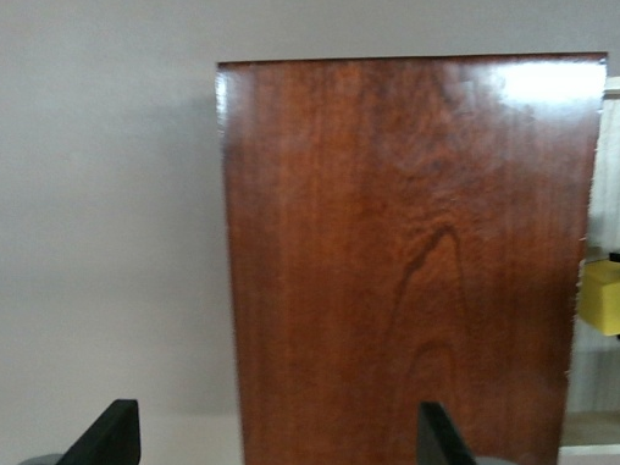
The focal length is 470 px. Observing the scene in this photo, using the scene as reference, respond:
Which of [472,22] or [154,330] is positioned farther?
[154,330]

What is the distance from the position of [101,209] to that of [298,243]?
32.5cm

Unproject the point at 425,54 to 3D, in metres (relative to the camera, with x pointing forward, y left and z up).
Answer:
(0.512, -0.124, 0.191)

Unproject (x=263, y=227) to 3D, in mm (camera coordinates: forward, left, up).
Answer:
(340, 34, 3)

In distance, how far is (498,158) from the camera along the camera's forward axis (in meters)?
0.324

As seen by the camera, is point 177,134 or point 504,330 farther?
point 177,134

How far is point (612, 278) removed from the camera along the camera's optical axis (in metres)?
0.392

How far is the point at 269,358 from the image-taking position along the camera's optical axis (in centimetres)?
36.2

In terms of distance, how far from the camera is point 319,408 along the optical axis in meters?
0.370

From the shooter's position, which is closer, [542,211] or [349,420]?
[542,211]

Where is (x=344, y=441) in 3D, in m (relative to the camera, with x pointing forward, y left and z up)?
(0.376, -0.028, -0.168)

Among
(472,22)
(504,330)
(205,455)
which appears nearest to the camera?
(504,330)

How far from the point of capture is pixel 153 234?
1.849 feet

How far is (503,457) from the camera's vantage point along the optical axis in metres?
0.374

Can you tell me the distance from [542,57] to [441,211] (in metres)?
0.118

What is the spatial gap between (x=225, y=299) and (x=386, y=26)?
1.184ft

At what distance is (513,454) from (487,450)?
21 mm

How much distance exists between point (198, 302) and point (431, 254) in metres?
0.336

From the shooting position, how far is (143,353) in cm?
59.8

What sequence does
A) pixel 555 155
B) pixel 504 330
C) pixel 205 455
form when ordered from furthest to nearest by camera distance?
pixel 205 455
pixel 504 330
pixel 555 155

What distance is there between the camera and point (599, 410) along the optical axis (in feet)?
1.527

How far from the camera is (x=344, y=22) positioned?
20.00 inches

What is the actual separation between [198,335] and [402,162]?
377 mm
